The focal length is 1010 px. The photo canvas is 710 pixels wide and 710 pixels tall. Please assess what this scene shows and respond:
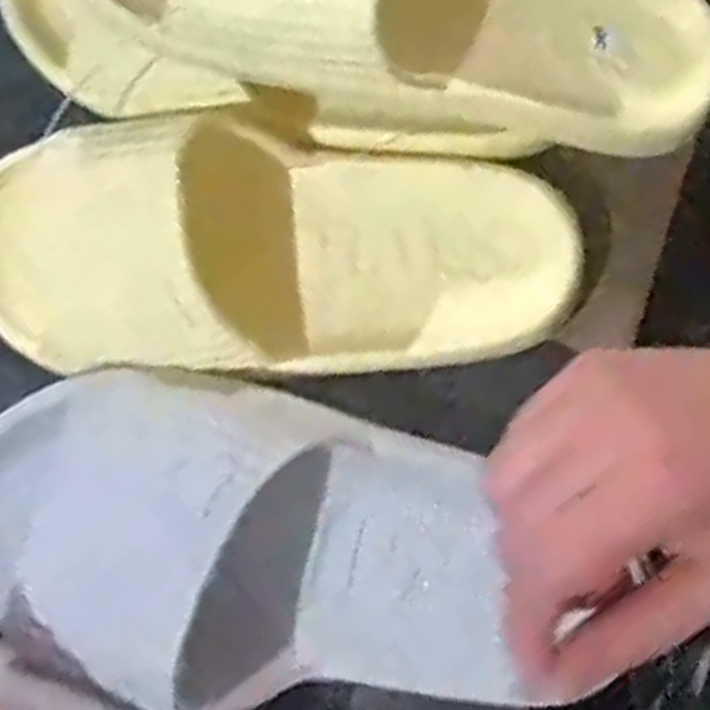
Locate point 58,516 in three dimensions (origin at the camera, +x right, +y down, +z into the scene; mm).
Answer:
(-100, 53, 397)

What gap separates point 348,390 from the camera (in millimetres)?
425

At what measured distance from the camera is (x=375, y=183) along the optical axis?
420 mm

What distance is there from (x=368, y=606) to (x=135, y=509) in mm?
96

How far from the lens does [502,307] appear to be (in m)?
0.420

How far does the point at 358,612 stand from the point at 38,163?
0.219 m

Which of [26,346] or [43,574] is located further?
[26,346]

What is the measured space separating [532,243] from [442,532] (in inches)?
4.73

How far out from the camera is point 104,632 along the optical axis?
1.262 ft

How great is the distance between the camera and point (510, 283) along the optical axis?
419 mm

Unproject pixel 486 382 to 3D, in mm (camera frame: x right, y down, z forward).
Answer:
(56, 11, 427)

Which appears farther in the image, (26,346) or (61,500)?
(26,346)

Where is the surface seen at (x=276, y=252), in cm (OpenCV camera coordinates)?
(-3.0, -4.3, 42.0)

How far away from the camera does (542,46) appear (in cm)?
38.8

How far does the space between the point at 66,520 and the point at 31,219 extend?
12.3 cm

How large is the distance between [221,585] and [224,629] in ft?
0.057

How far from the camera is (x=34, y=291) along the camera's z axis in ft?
1.467

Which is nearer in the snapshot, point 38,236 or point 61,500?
point 61,500

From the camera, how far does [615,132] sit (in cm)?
39.3

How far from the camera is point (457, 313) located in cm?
42.2

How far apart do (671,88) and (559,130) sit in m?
0.052
